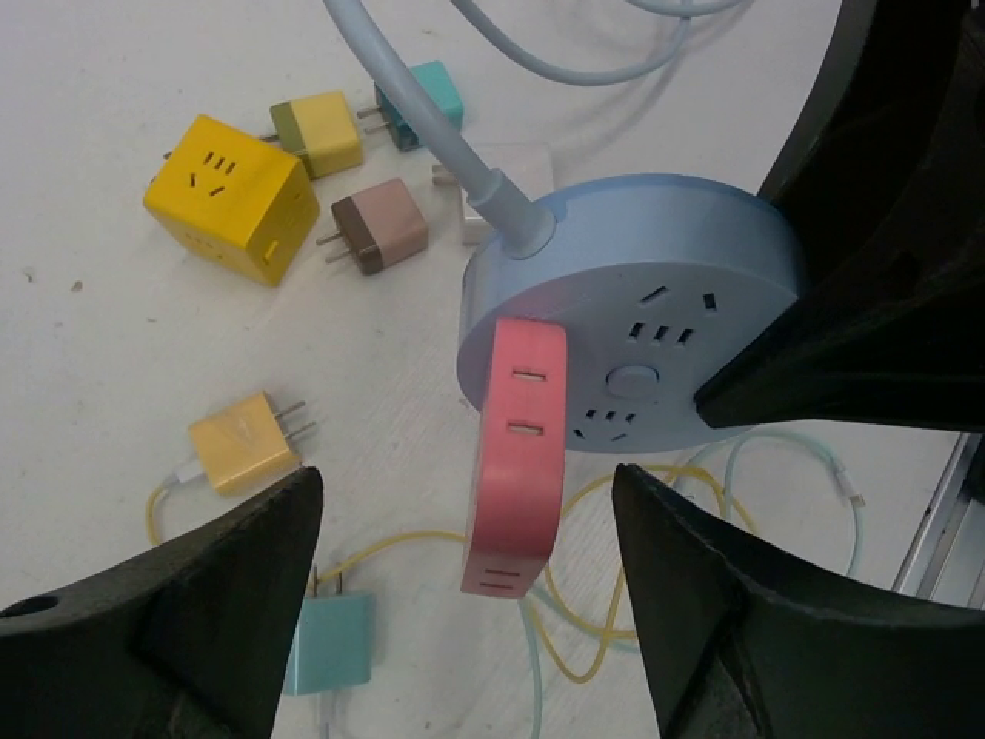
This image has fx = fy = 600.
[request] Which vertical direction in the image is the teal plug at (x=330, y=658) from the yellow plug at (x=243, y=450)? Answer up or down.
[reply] Down
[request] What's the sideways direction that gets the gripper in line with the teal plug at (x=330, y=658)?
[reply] Left
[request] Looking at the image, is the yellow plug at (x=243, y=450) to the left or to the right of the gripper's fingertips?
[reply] Left
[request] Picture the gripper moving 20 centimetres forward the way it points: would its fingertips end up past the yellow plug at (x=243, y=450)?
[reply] Yes
